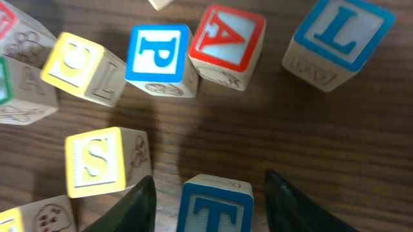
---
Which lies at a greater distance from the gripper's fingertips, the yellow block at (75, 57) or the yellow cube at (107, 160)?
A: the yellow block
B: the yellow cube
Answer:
A
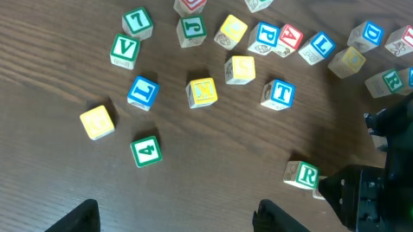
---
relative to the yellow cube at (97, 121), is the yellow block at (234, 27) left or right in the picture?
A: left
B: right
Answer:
B
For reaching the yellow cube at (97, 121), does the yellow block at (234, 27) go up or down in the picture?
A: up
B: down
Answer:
B
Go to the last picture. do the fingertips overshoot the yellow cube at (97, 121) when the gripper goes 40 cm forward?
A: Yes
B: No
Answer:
A
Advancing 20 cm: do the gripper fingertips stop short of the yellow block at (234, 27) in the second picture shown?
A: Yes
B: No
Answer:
A
